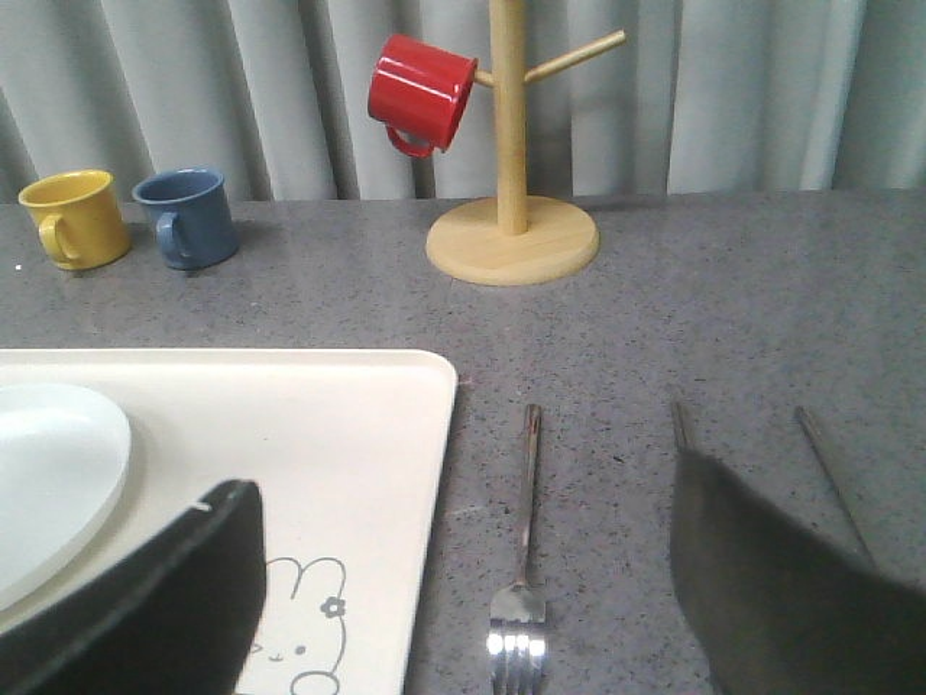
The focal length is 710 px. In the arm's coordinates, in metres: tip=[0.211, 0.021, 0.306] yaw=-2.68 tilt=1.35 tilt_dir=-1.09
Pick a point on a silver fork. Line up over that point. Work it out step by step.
Silver fork: at (524, 536)
Where the gripper would land: below the image
Offset right in the image ~ 0.007 m
Offset up in the image ~ 0.163 m
Image right, in the arm's axes = (cos(yaw), sin(yaw)) = (cos(-2.68), sin(-2.68)) = (-0.895, -0.445)
Image up, in the arm's axes = (-sin(yaw), cos(yaw)) = (0.445, -0.895)
Move = offset right * image right + offset up * image up = 0.007 * (-0.895, -0.445) + 0.163 * (0.445, -0.895) = (0.066, -0.149) m
New position = tip + move = (0.211, 0.021) + (0.066, -0.149) = (0.277, -0.128) m
Length of the move = sqrt(0.066**2 + (-0.149)**2) = 0.163 m
Lined up before the move (within 0.02 m)? 0.163 >= 0.02, so no
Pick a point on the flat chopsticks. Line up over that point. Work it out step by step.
Flat chopsticks: at (825, 464)
Where the gripper would land: below the image
Offset right in the image ~ 0.170 m
Offset up in the image ~ 0.202 m
Image right, in the arm's axes = (cos(yaw), sin(yaw)) = (cos(-2.68), sin(-2.68)) = (-0.895, -0.445)
Image up, in the arm's axes = (-sin(yaw), cos(yaw)) = (0.445, -0.895)
Move = offset right * image right + offset up * image up = 0.170 * (-0.895, -0.445) + 0.202 * (0.445, -0.895) = (-0.062, -0.256) m
New position = tip + move = (0.211, 0.021) + (-0.062, -0.256) = (0.149, -0.235) m
Length of the move = sqrt((-0.062)**2 + (-0.256)**2) = 0.263 m
Lined up before the move (within 0.02 m)? 0.263 >= 0.02, so no
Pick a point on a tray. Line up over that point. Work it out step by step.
Tray: at (332, 420)
Where the gripper would land: below the image
Offset right in the image ~ -0.103 m
Offset up in the image ~ 0.257 m
Image right, in the arm's axes = (cos(yaw), sin(yaw)) = (cos(-2.68), sin(-2.68)) = (-0.895, -0.445)
Image up, in the arm's axes = (-sin(yaw), cos(yaw)) = (0.445, -0.895)
Move = offset right * image right + offset up * image up = -0.103 * (-0.895, -0.445) + 0.257 * (0.445, -0.895) = (0.207, -0.184) m
New position = tip + move = (0.211, 0.021) + (0.207, -0.184) = (0.418, -0.163) m
Length of the move = sqrt(0.207**2 + (-0.184)**2) = 0.277 m
Lined up before the move (within 0.02 m)? 0.277 >= 0.02, so no
